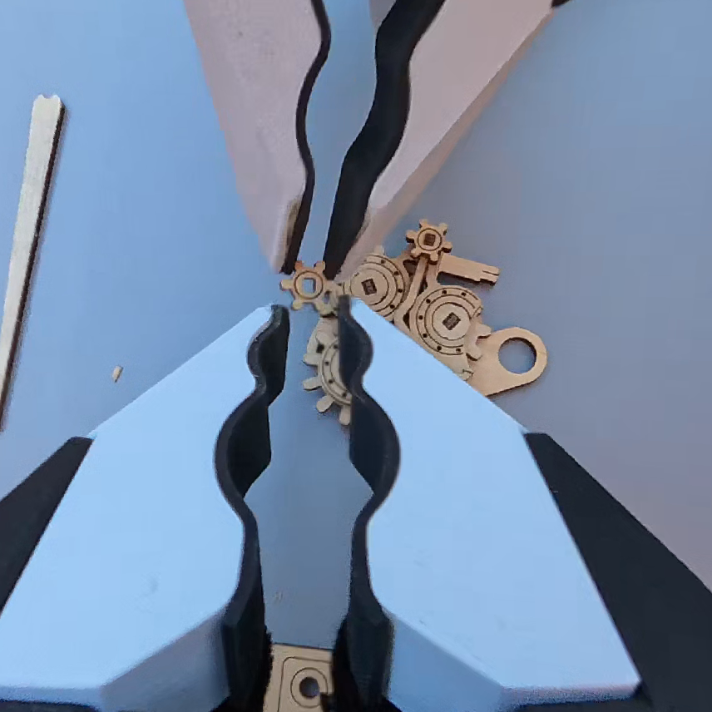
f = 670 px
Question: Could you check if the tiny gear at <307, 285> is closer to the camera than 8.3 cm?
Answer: Nope

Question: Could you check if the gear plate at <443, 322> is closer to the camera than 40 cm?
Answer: Yep

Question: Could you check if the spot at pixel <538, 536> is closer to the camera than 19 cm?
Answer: Yep

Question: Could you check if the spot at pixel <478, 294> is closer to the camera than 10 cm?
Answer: Nope

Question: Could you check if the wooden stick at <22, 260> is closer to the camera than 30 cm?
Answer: Yep

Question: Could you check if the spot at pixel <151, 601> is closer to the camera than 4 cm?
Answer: Nope

